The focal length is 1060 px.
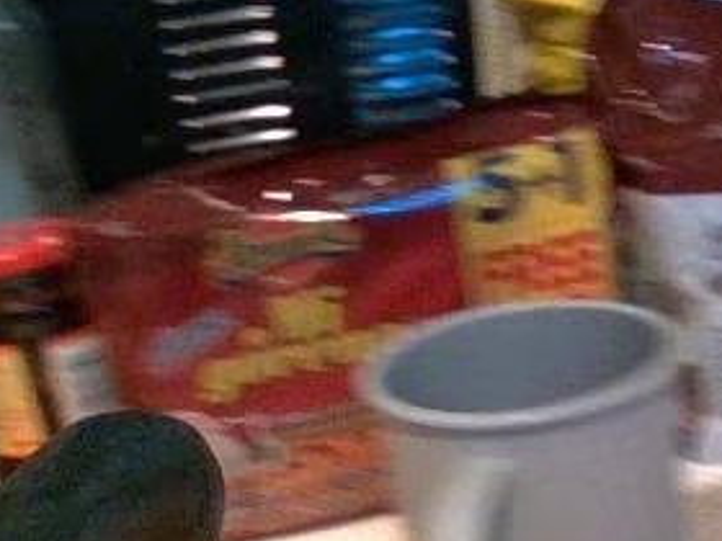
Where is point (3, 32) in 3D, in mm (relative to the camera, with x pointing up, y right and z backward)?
(95, -143, -444)

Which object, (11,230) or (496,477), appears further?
(11,230)

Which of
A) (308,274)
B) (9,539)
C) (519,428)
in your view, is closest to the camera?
(9,539)

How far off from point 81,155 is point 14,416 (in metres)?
0.143

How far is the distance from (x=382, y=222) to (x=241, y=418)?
80mm

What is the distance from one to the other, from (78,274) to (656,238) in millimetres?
188

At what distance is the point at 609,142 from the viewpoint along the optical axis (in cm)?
34.0

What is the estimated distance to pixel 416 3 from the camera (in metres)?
0.496

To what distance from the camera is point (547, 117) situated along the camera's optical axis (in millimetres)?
348

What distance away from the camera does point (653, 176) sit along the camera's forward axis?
33.3 centimetres

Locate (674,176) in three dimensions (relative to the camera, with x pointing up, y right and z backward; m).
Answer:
(0.030, 0.100, -0.329)

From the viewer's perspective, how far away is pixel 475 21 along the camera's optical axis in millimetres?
493

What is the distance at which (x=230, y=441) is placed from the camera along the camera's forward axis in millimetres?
349

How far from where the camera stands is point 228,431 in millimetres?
348

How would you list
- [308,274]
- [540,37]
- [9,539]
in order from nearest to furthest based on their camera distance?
[9,539]
[308,274]
[540,37]

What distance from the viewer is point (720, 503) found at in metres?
0.321

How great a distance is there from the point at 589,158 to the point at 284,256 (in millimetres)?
102

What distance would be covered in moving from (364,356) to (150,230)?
0.258ft

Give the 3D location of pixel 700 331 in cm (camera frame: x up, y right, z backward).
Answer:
(-2.0, 11.2, -33.8)

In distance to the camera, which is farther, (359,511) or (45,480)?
(359,511)

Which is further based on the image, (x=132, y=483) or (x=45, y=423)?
(x=45, y=423)

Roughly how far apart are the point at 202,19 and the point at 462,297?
0.708 ft

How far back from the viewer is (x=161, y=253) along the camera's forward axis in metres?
0.335
